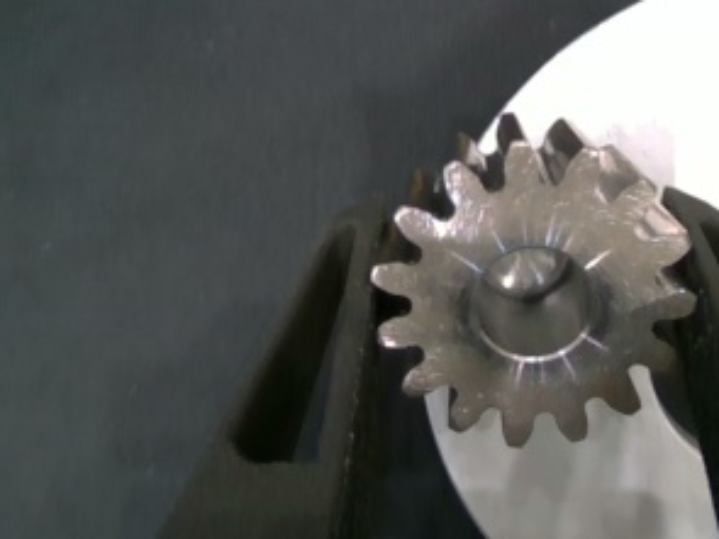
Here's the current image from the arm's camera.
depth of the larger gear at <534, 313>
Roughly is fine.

10cm

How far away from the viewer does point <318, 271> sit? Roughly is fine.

10cm

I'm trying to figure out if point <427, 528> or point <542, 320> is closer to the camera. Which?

Point <542, 320>

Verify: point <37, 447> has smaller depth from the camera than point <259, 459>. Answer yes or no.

No

